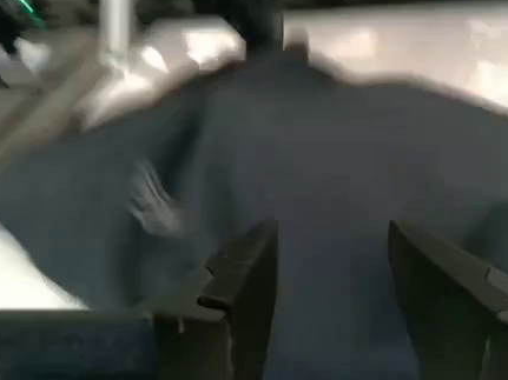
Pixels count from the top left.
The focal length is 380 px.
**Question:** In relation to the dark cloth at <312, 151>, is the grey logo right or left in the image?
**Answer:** left

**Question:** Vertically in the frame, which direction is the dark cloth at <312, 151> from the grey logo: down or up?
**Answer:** up

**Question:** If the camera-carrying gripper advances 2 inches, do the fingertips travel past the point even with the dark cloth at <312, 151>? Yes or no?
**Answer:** no

